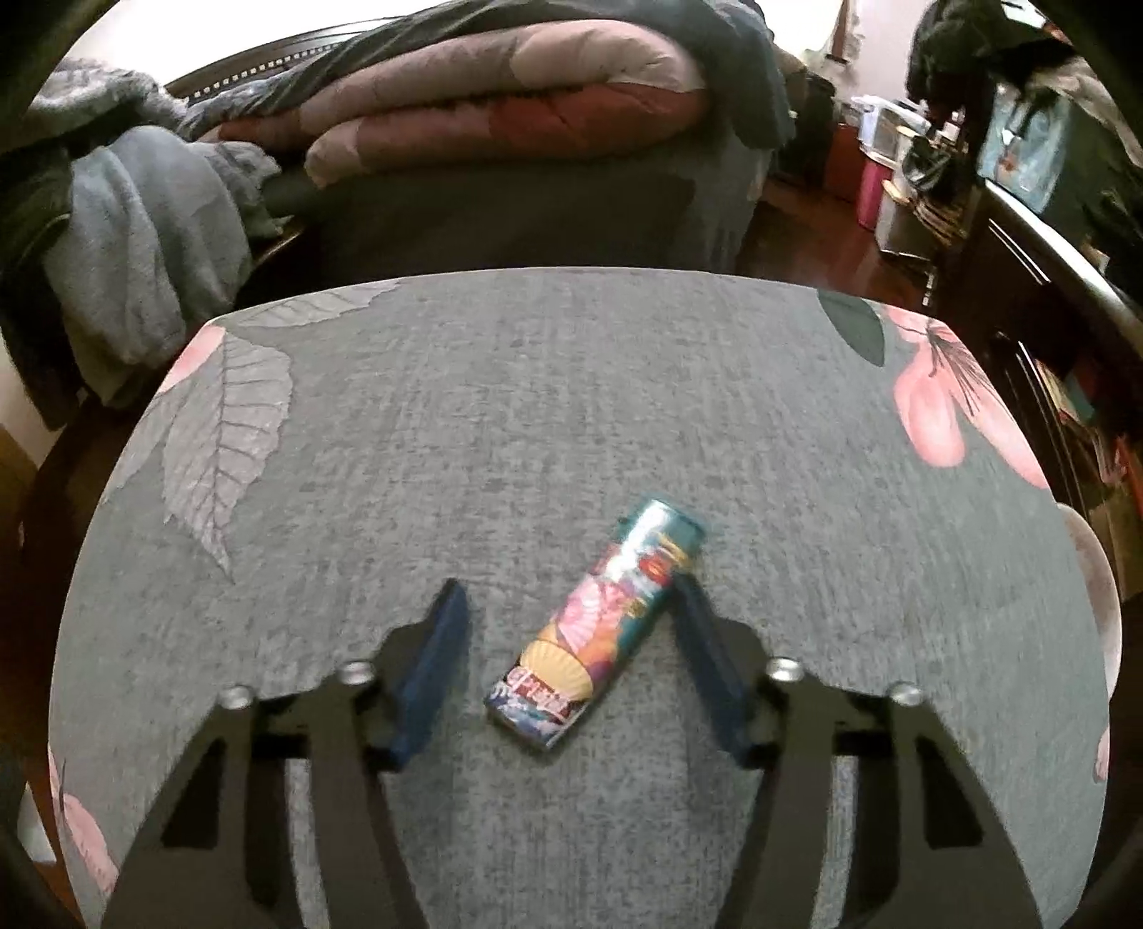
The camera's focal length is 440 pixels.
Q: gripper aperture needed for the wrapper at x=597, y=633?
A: around 2.3 cm
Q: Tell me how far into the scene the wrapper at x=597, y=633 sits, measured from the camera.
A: around 10.9 cm
